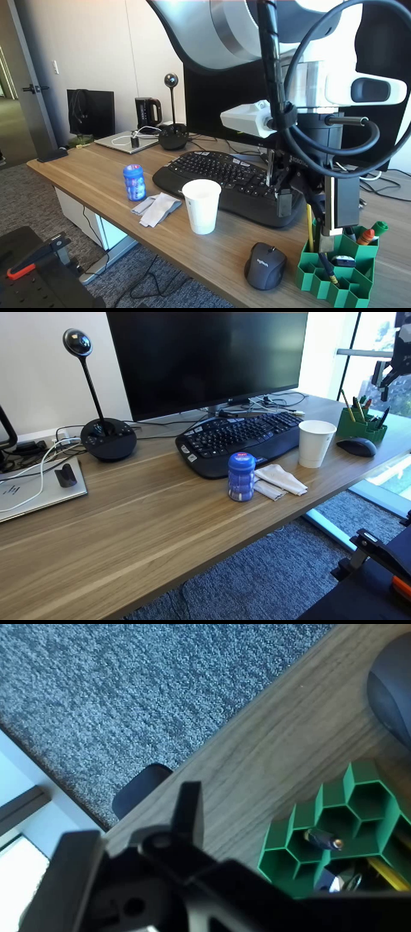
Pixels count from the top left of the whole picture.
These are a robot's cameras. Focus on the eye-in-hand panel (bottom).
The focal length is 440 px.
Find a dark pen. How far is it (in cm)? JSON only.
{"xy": [323, 839], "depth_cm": 26.2}
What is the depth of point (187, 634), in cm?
104.7
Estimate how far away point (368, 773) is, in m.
0.281
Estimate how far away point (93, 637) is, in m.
1.092
